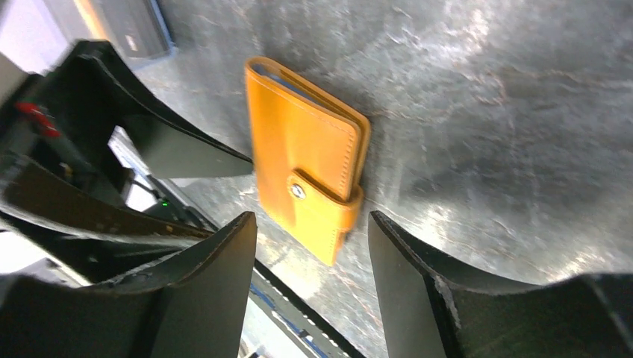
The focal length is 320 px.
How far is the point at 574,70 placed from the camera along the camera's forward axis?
80 millimetres

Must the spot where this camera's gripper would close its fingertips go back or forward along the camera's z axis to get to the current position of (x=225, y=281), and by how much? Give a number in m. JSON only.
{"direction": "back", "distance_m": 0.053}

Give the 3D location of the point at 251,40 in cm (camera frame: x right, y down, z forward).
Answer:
(-3.4, -7.4, 17.0)

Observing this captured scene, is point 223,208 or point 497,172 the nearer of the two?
point 497,172

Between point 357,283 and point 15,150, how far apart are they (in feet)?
0.66

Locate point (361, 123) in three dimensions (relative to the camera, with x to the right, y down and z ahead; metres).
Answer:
(0.020, -0.024, 0.136)

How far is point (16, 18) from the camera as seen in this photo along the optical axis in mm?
531

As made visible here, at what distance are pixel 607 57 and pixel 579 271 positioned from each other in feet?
0.23

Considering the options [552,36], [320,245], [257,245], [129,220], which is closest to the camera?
[552,36]

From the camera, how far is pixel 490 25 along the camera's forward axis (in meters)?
0.09

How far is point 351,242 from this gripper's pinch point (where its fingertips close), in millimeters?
63

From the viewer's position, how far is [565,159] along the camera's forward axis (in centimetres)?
9.2

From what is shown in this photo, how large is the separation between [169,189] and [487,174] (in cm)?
49.8

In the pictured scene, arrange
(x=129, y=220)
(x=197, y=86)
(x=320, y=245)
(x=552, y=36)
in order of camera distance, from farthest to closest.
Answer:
(x=197, y=86)
(x=320, y=245)
(x=129, y=220)
(x=552, y=36)

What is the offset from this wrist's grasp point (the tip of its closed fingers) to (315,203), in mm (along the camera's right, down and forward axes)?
(1, -5, 19)

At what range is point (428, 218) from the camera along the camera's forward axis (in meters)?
0.14

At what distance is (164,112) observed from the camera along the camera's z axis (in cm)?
20.4

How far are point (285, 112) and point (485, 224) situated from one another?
98 millimetres

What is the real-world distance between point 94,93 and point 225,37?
81 millimetres

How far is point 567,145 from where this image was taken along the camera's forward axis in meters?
0.09

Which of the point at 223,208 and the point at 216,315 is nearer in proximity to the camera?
the point at 216,315

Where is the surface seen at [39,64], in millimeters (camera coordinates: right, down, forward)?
(-498, -210, 579)

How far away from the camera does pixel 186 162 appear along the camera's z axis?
0.23m

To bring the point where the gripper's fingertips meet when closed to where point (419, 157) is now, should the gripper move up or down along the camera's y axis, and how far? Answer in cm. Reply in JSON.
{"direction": "up", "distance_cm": 2.6}

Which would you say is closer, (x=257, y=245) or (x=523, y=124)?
(x=523, y=124)

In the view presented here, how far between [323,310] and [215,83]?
0.732 feet

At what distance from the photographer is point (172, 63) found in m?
0.26
